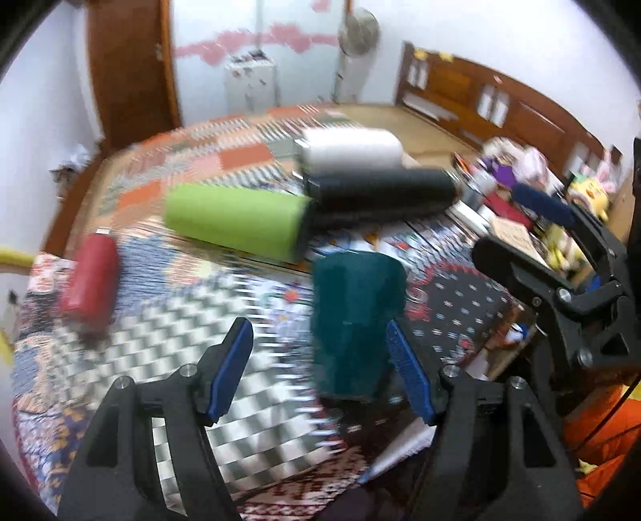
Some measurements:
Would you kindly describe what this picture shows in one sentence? A wide-angle view of a bedroom shows several bottle-like and cylindrical items lying or standing on a bed with a patchwork cover, with black and blue gripper parts in the foreground.
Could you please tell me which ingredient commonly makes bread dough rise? Yeast
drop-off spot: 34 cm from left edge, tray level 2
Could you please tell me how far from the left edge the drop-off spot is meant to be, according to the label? The label puts the drop-off spot 34 cm from the left edge.
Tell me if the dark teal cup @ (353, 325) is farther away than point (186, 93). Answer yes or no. no
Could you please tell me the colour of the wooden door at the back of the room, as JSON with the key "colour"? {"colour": "brown"}
